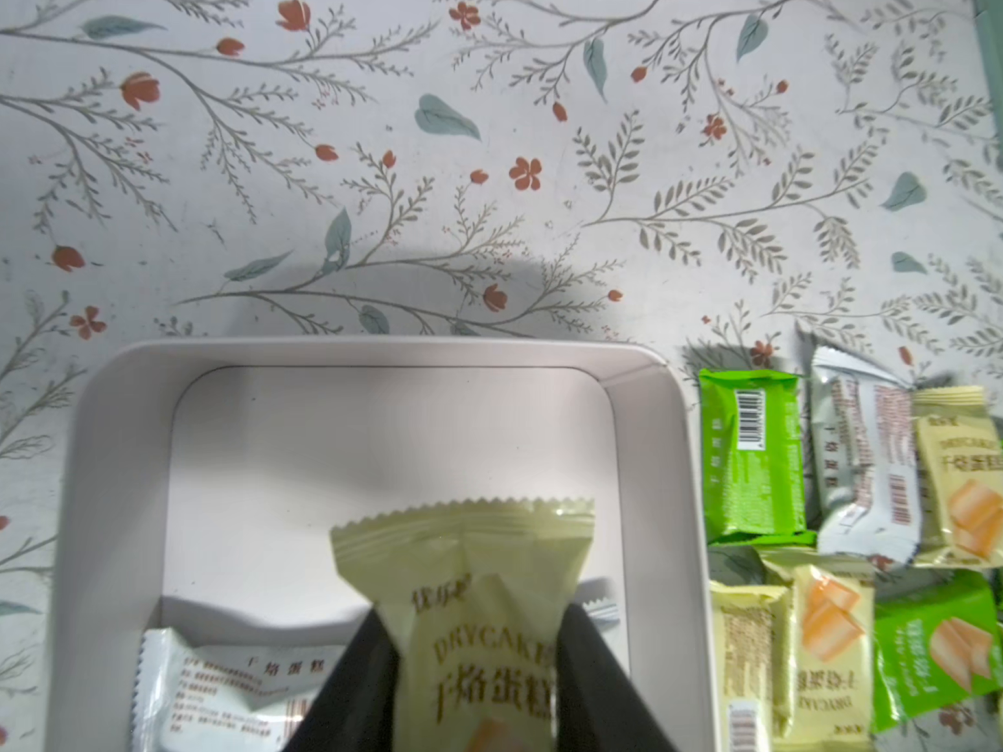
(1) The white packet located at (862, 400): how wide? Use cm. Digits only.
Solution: 4.5
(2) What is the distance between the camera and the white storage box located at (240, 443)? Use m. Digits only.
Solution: 0.174
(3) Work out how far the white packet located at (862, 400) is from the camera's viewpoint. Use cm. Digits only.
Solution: 19.9
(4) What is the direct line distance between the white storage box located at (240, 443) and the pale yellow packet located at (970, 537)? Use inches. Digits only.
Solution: 12.9
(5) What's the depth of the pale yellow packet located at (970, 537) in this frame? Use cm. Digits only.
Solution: 20.0
